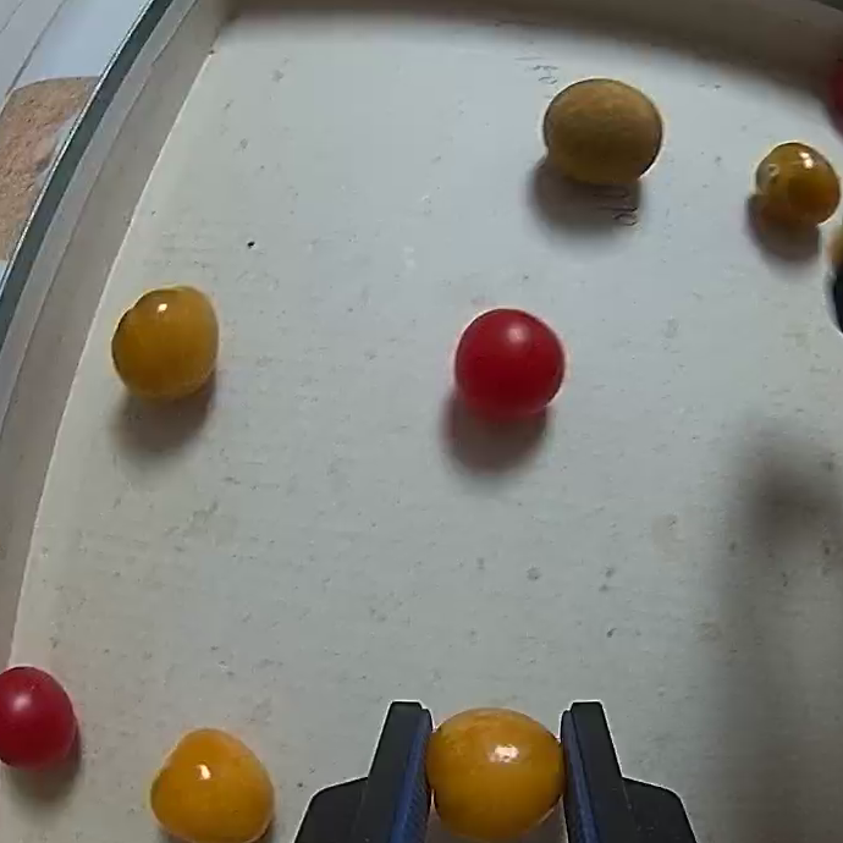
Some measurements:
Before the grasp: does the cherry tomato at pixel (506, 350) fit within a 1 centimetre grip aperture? No
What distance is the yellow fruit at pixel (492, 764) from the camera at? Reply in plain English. It's about 10.7 centimetres away.
